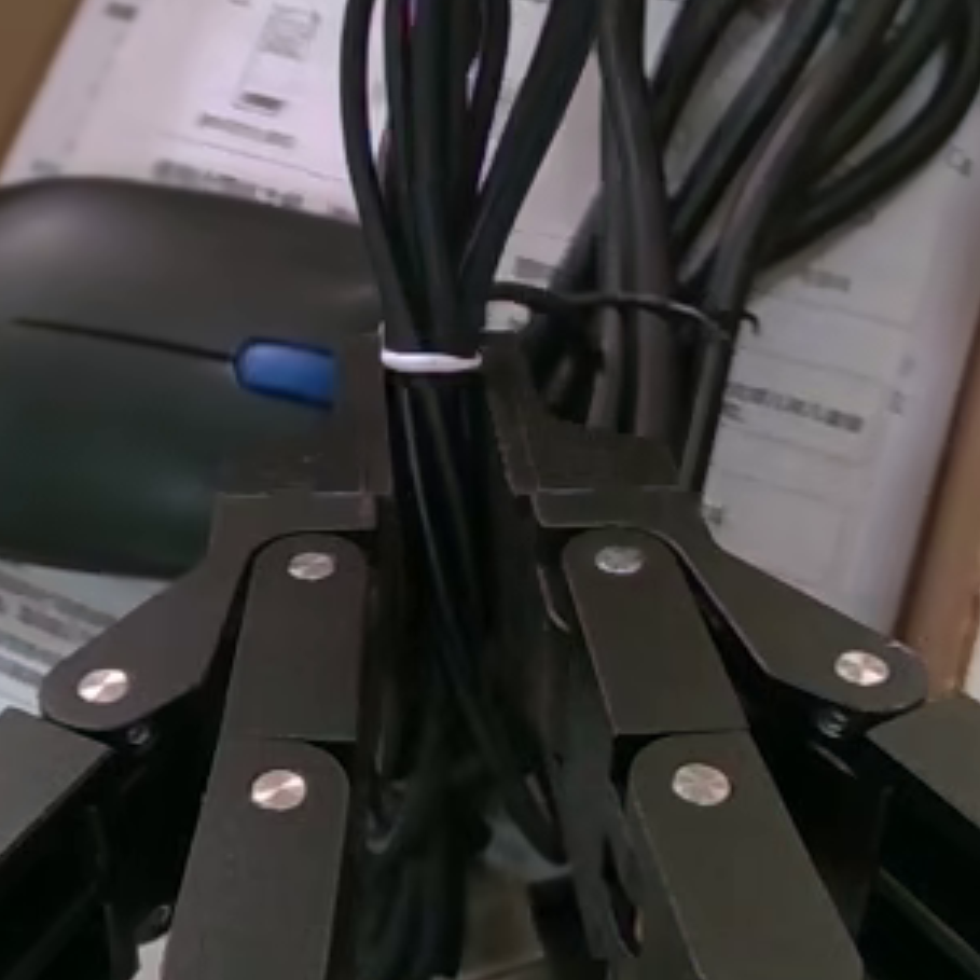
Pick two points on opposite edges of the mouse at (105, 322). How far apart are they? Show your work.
True size: about 6.7 cm
Endpoints: (70, 571), (126, 178)
Apparent size = sqrt((126 - 70)^2 + (571 - 178)^2) = 397 px
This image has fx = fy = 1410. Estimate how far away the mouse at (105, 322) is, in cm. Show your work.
Depth = focal length * true size / apparent size = 1410 * 6.7 / 397 = 23.8 cm
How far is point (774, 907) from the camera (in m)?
0.09
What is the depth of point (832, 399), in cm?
23.1
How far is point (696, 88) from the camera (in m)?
0.24
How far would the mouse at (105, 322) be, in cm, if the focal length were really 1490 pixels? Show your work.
Depth = focal length * true size / apparent size = 1490 * 6.7 / 397 = 25.1 cm
